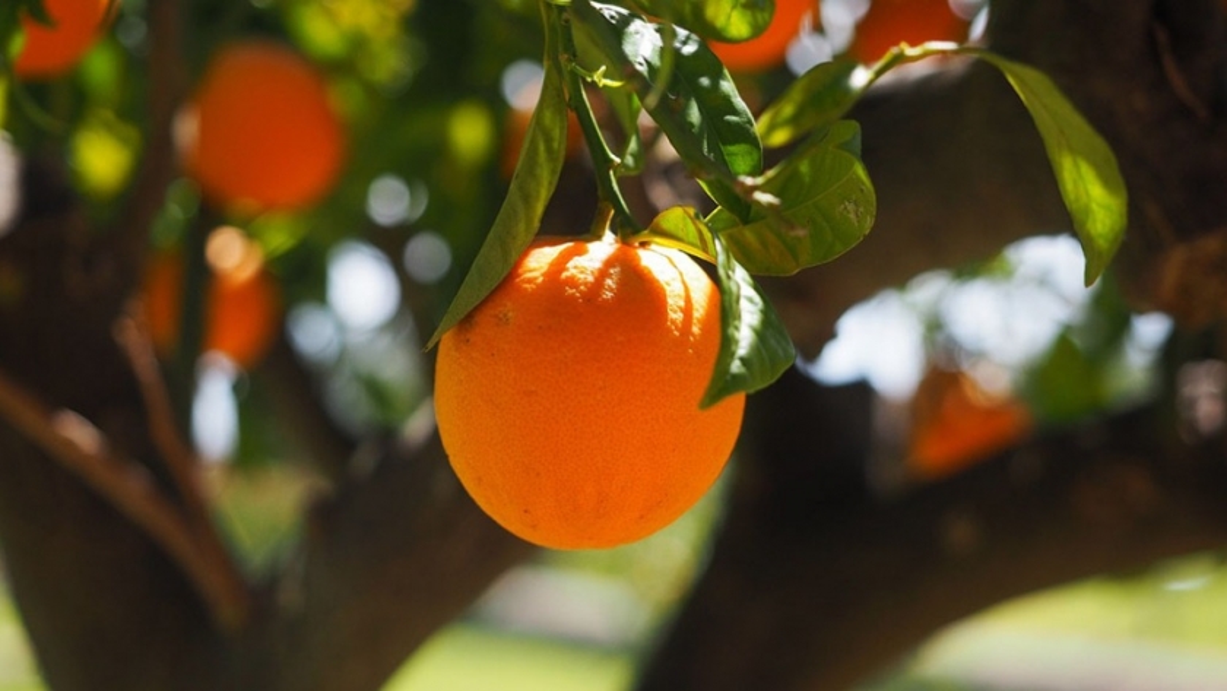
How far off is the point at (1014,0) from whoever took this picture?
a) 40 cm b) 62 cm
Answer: b
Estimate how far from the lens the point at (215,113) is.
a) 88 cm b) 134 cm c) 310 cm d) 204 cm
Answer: a
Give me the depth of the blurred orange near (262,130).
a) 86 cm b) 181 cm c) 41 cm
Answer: a
